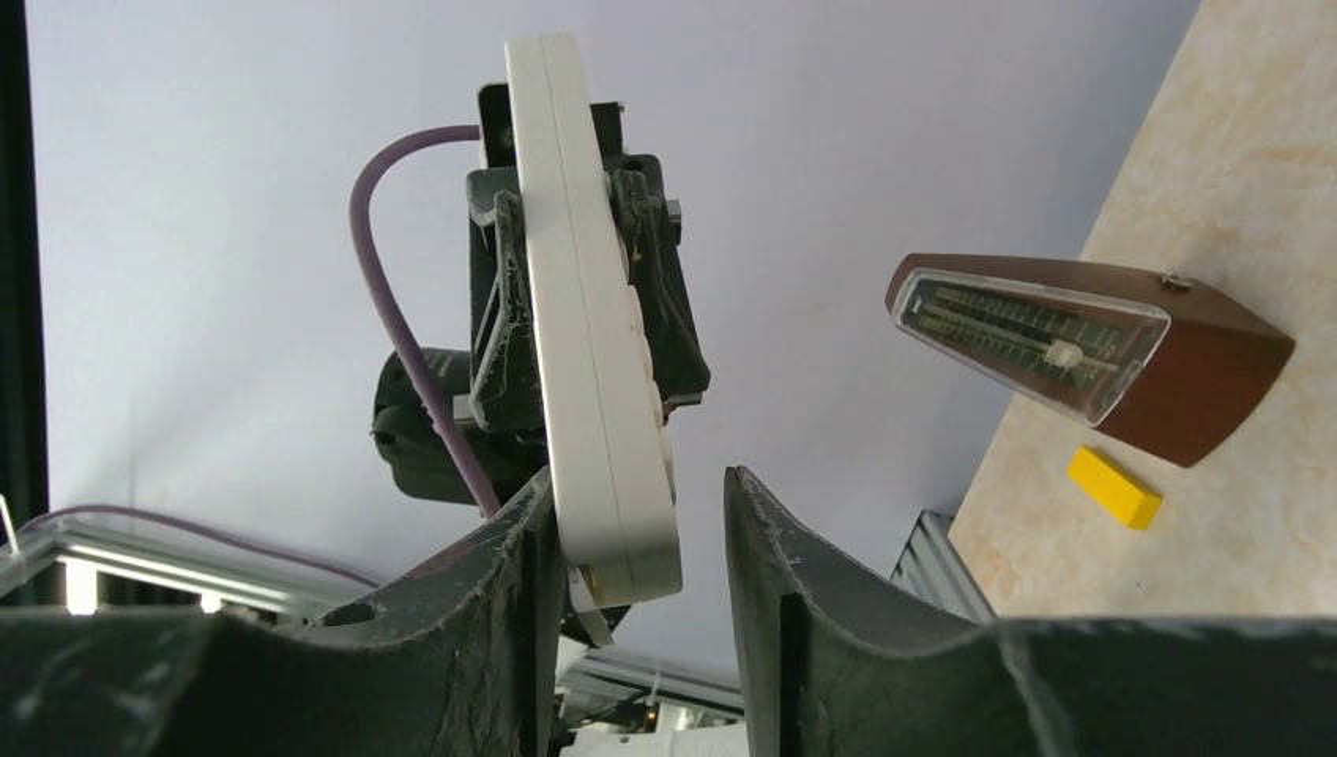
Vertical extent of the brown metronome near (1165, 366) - 19.6 centimeters.
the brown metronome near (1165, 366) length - 19.0 centimeters.
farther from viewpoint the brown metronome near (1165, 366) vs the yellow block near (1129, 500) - The yellow block.
